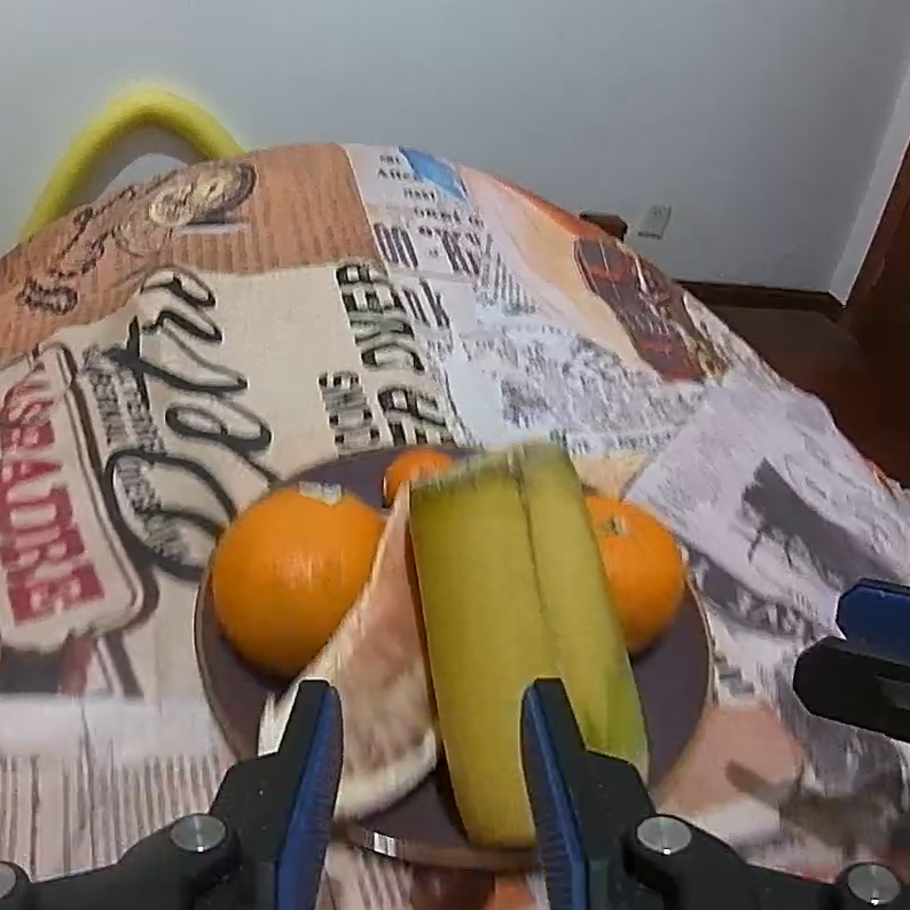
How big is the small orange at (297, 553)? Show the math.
Physical size ~ 6.3 cm
Opposite edges: (234, 647), (341, 490)
Size in pixels = sqrt((341 - 234)**2 + (647 - 490)**2) = 190 px
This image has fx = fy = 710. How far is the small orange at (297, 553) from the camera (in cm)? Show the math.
Distance = focal length * physical size / size in pixels = 710 * 6.3 / 190 = 23.5 cm
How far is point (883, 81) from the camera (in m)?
1.51
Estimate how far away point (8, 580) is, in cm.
24.0
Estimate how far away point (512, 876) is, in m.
0.20
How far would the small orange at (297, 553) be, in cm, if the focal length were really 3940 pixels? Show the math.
Distance = focal length * physical size / size in pixels = 3940 * 6.3 / 190 = 130.6 cm
